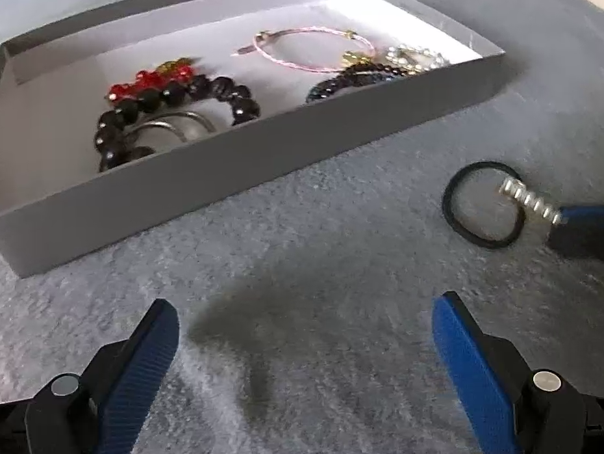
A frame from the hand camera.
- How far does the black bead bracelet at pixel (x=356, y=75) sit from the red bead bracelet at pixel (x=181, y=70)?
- 10.8 cm
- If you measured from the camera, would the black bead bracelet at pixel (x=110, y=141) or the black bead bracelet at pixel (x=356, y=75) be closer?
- The black bead bracelet at pixel (x=110, y=141)
